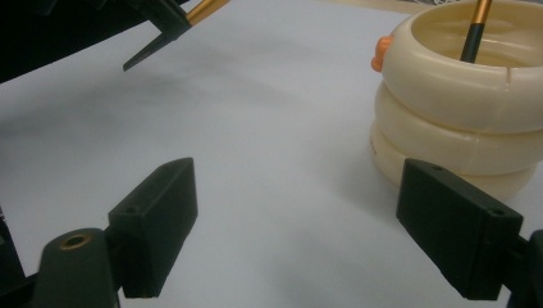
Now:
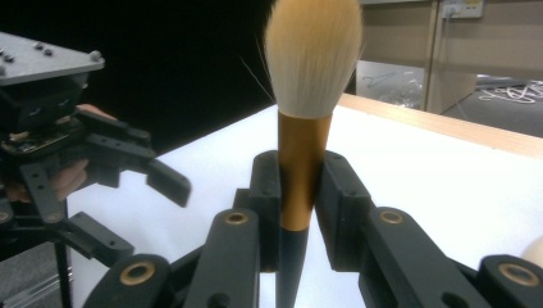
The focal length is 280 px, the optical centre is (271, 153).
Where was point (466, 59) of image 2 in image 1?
out of view
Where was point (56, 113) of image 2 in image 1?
out of view
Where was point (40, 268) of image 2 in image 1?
out of view
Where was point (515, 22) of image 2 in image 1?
out of view
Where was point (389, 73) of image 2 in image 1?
out of view
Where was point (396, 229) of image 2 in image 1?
on the gripper
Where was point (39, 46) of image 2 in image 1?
out of view
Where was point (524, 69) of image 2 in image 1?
out of view
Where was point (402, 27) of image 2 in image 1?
out of view
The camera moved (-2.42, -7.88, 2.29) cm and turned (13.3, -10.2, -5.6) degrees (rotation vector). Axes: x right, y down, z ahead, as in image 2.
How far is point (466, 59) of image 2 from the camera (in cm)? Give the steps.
In image 1: out of view, so can't triangulate
Depth ≈ 144.0 cm
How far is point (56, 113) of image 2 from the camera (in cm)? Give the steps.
In image 1: out of view, so can't triangulate
Depth ≈ 19.4 cm
